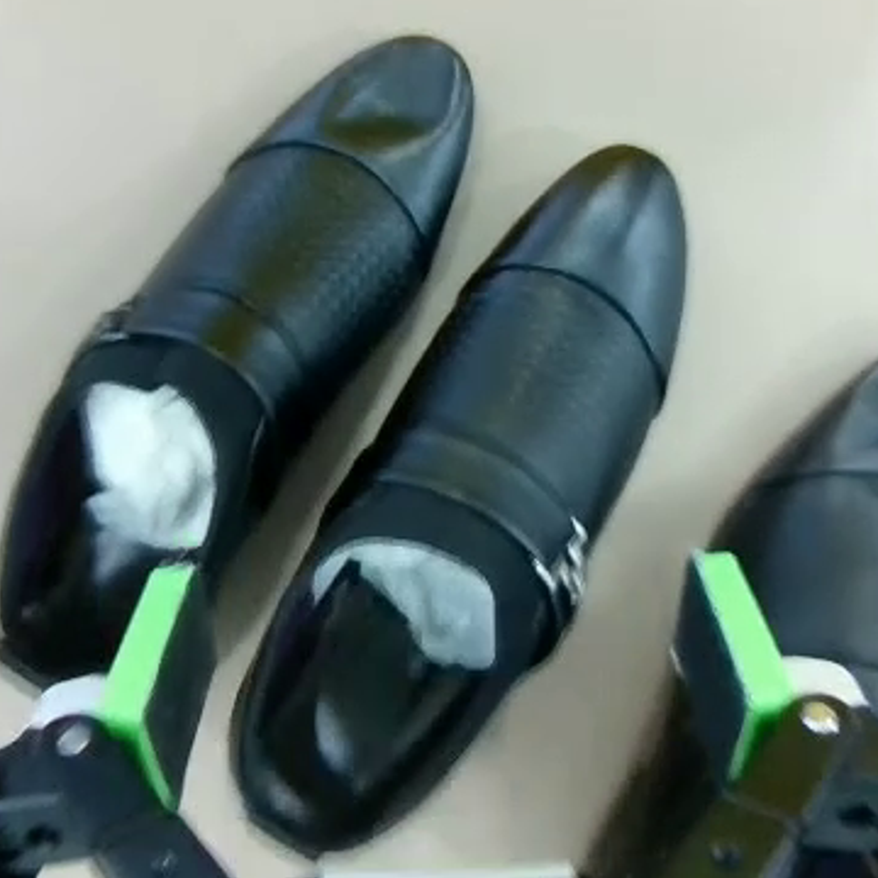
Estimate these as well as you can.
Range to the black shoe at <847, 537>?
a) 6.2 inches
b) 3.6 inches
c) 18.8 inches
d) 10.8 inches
d)
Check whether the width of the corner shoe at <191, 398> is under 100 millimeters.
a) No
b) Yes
b)
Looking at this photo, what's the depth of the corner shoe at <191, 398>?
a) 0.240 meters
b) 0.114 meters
a)
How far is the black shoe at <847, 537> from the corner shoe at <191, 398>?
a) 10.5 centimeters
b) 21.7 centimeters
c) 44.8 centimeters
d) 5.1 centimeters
b)
